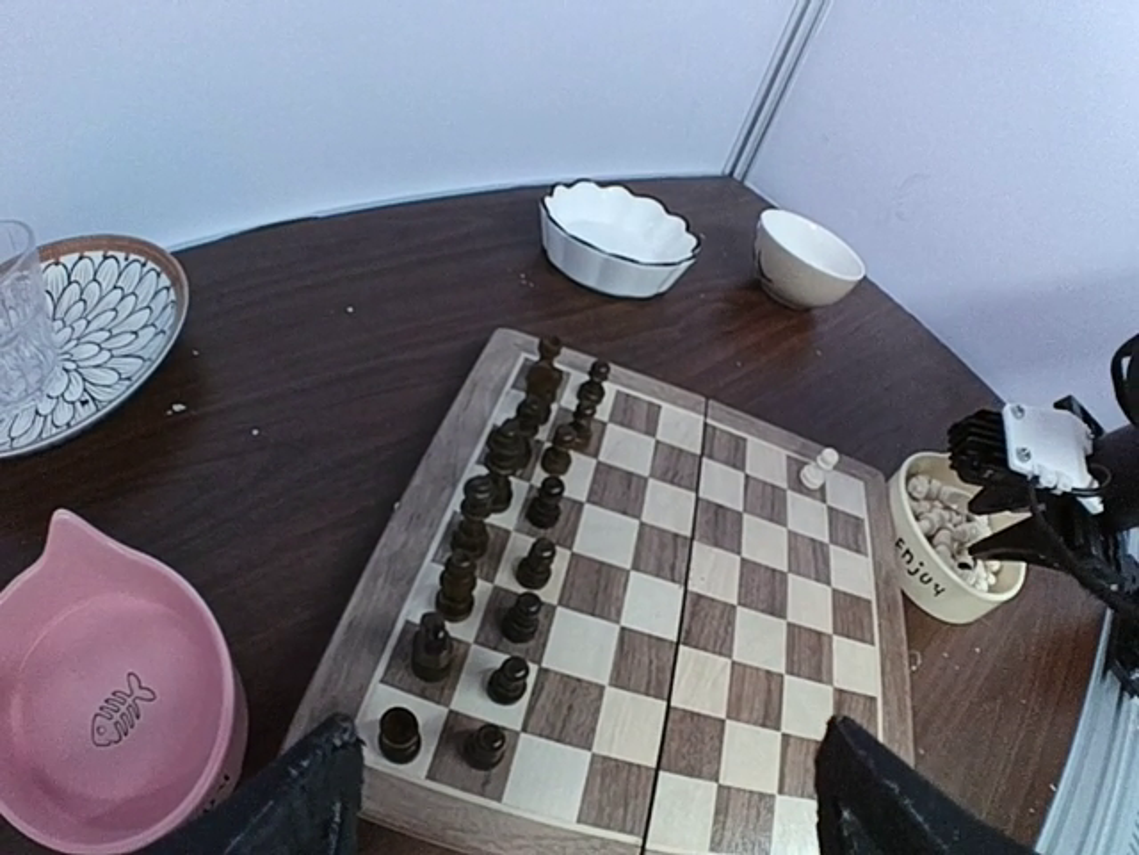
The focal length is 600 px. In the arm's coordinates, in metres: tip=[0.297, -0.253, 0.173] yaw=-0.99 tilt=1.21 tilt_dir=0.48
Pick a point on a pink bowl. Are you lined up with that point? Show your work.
Pink bowl: pixel (125, 720)
Going straight down, the gripper lands at: (495, 837)
Gap right in the picture ≈ -0.159 m
Gap up in the picture ≈ 0.016 m
Picture right, in the arm's axes = (cos(yaw), sin(yaw)) = (cos(-0.99), sin(-0.99)) = (0.549, -0.836)
Picture up, in the arm's axes = (-sin(yaw), cos(yaw)) = (0.836, 0.549)
Move = gap right * picture right + gap up * picture up = -0.159 * (0.549, -0.836) + 0.016 * (0.836, 0.549) = (-0.074, 0.142) m
Goal = tip + move = (0.297, -0.253) + (-0.074, 0.142) = (0.223, -0.111) m
Length of the move = sqrt((-0.074)^2 + 0.142^2) = 0.160 m
Lined up (within 0.02 m)? 0.160 >= 0.02, so no
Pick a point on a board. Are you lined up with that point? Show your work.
Board: pixel (721, 601)
Going straight down, the gripper lands at: (495, 837)
Gap right in the picture ≈ 0.101 m
Gap up in the picture ≈ 0.118 m
Picture right, in the arm's axes = (cos(yaw), sin(yaw)) = (cos(-0.99), sin(-0.99)) = (0.549, -0.836)
Picture up, in the arm's axes = (-sin(yaw), cos(yaw)) = (0.836, 0.549)
Move = gap right * picture right + gap up * picture up = 0.101 * (0.549, -0.836) + 0.118 * (0.836, 0.549) = (0.154, -0.020) m
Goal = tip + move = (0.297, -0.253) + (0.154, -0.020) = (0.451, -0.273) m
Length of the move = sqrt(0.154^2 + (-0.020)^2) = 0.155 m
Lined up (within 0.02 m)? 0.155 >= 0.02, so no
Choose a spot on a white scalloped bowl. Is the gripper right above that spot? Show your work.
White scalloped bowl: pixel (614, 266)
Going straight down, the gripper lands at: (495, 837)
Gap right in the picture ≈ 0.047 m
Gap up in the picture ≈ 0.382 m
Picture right, in the arm's axes = (cos(yaw), sin(yaw)) = (cos(-0.99), sin(-0.99)) = (0.549, -0.836)
Picture up, in the arm's axes = (-sin(yaw), cos(yaw)) = (0.836, 0.549)
Move = gap right * picture right + gap up * picture up = 0.047 * (0.549, -0.836) + 0.382 * (0.836, 0.549) = (0.345, 0.170) m
Goal = tip + move = (0.297, -0.253) + (0.345, 0.170) = (0.642, -0.083) m
Length of the move = sqrt(0.345^2 + 0.170^2) = 0.385 m
Lined up (within 0.02 m)? 0.385 >= 0.02, so no
